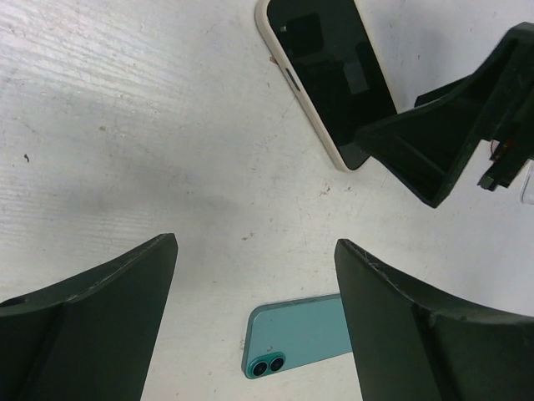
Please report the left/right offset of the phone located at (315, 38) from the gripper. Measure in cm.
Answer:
Right 3.8cm.
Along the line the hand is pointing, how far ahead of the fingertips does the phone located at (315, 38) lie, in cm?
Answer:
Approximately 15.5cm.
